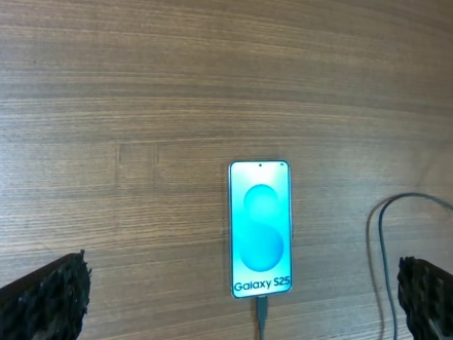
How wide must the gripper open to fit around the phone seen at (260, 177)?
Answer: 2.7 inches
